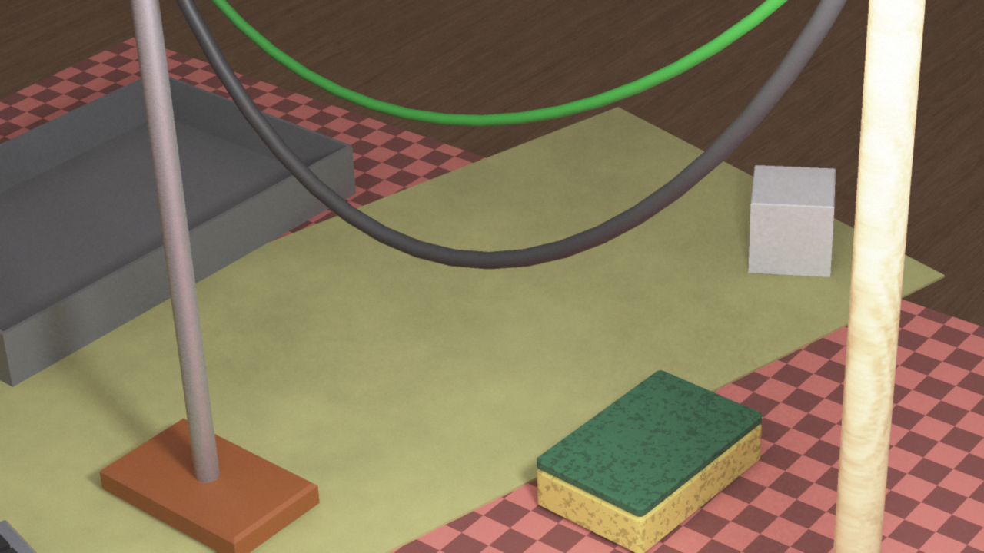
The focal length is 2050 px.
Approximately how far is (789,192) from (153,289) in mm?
380

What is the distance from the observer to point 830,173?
1.227 metres

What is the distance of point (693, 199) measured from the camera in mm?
1306

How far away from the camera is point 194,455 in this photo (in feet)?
3.390

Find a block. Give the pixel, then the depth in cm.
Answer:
(792,221), 120.2 cm

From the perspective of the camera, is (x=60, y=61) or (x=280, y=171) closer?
(x=280, y=171)

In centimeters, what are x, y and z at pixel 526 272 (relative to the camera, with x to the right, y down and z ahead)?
(2.1, -0.3, 123.6)

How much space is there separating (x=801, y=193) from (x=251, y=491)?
385 millimetres

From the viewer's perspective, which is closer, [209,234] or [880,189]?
[880,189]

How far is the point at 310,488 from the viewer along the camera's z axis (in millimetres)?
1035

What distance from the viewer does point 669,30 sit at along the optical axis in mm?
3161

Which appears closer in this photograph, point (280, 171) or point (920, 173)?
point (280, 171)

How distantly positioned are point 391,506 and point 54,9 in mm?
2425

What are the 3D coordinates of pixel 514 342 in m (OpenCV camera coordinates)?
(0.013, 0.038, 1.169)

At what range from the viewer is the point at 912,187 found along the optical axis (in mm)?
2710

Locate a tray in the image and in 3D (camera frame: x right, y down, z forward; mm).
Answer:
(111, 216), at (-242, -38, 1306)

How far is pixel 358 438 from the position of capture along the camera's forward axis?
3.590ft

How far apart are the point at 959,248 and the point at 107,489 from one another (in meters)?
1.710

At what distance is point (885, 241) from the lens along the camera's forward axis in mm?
691
